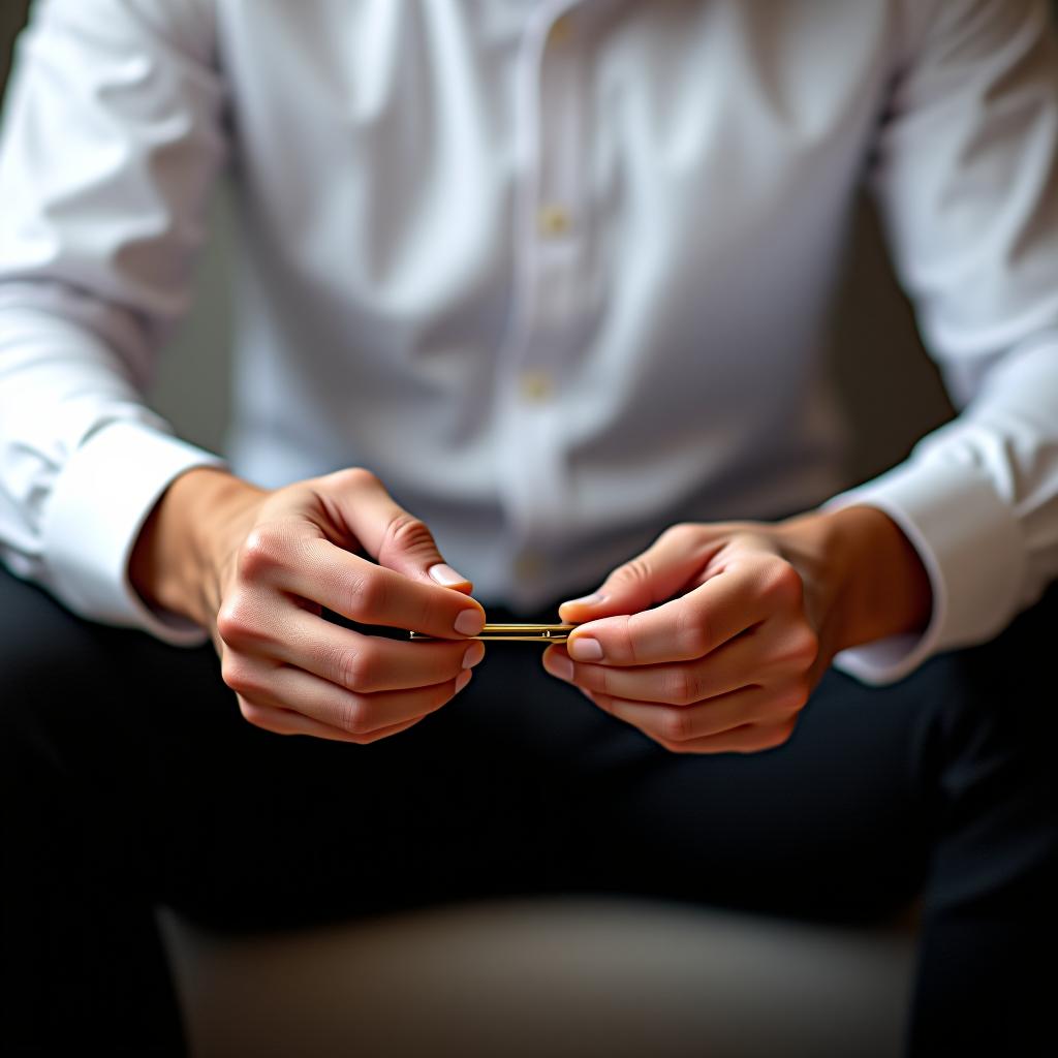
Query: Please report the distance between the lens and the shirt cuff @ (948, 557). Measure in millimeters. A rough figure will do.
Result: 722 mm
